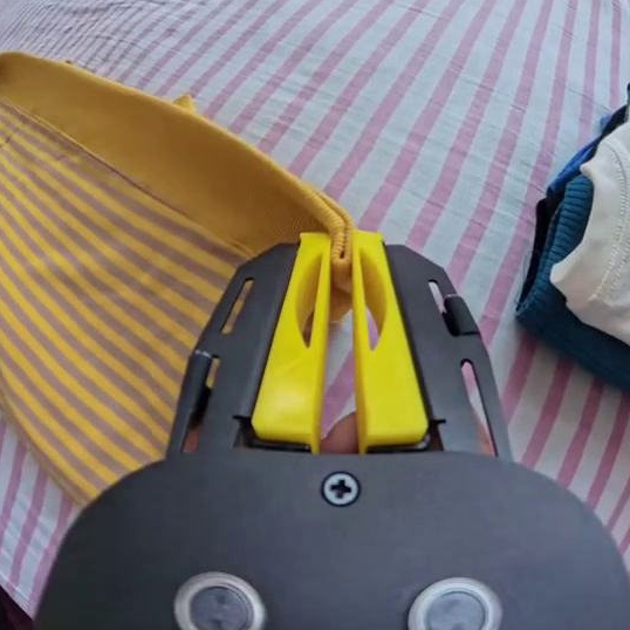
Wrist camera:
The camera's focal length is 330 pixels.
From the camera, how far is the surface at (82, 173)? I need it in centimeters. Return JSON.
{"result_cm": 34}
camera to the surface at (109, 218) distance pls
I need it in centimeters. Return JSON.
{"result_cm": 33}
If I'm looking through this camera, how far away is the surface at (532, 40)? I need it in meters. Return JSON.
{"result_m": 0.31}
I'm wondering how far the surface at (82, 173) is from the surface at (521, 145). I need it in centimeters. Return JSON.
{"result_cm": 57}
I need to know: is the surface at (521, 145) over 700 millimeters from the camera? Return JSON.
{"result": false}
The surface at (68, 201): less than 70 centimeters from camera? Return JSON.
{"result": true}
